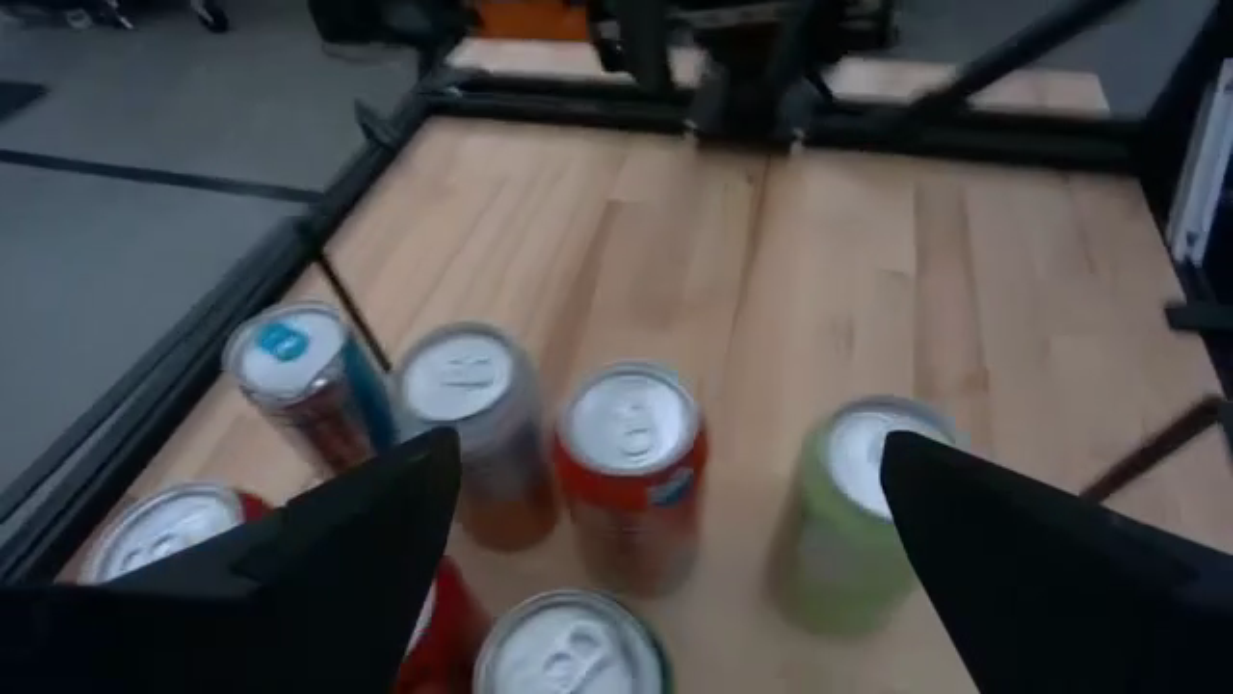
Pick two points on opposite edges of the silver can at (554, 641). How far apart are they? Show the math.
True size: about 5.5 cm
Edge pixels: (486, 641), (655, 641)
Size in the image = 655 - 486 = 169 px
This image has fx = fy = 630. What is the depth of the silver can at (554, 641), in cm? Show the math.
Depth = focal length * true size / size in the image = 630 * 5.5 / 169 = 20.5 cm
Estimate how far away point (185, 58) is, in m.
2.67
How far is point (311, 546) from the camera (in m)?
0.06
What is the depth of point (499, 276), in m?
0.55
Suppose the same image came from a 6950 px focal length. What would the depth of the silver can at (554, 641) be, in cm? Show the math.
Depth = focal length * true size / size in the image = 6950 * 5.5 / 169 = 226.2 cm
